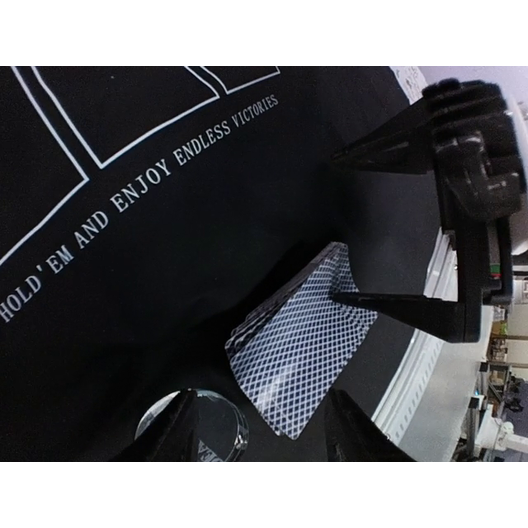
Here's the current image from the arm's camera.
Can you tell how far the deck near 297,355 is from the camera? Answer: Around 14.1 centimeters
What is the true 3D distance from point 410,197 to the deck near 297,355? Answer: Around 22.9 centimeters
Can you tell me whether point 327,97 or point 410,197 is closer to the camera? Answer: Point 327,97
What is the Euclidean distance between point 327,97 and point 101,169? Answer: Around 18.2 centimeters
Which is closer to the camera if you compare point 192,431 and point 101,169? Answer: Point 192,431
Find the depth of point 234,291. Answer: Around 14.0 centimeters
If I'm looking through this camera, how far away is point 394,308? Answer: Around 13.4 centimeters
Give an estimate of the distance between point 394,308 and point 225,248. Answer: Around 9.2 centimeters
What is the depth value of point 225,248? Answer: Around 13.8 centimeters
